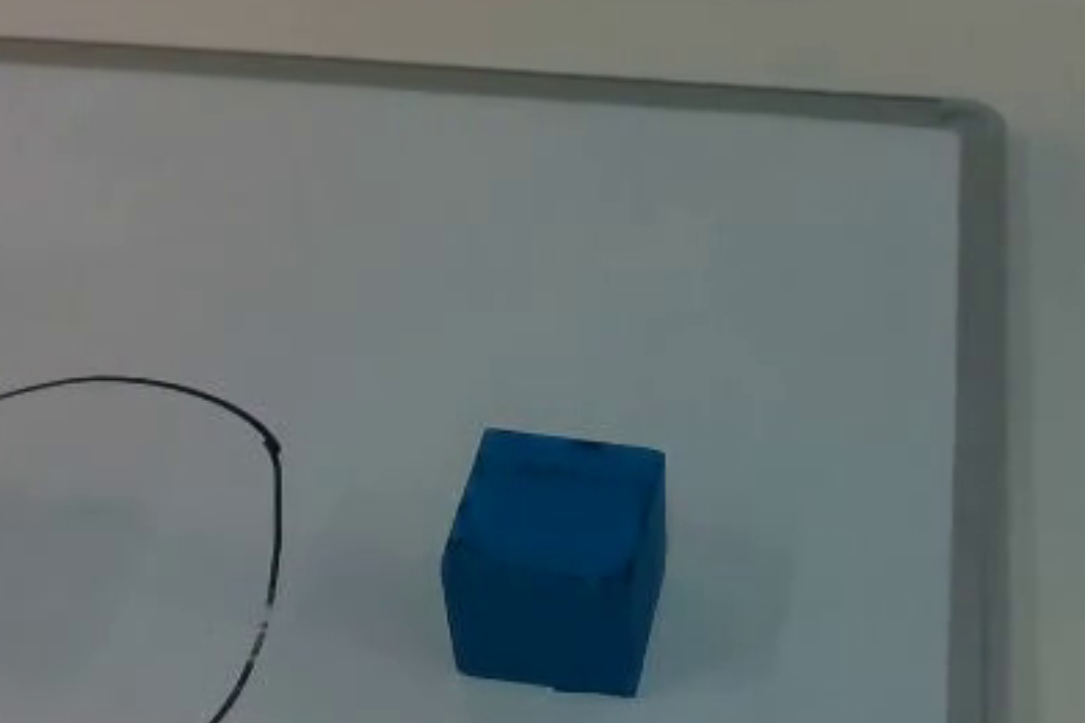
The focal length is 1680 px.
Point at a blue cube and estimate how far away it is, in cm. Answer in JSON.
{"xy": [553, 558], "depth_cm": 41.7}
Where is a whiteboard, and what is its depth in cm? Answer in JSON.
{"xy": [340, 269], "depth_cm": 56.4}
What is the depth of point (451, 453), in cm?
51.0
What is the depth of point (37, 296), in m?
0.56
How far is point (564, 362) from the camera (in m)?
0.54
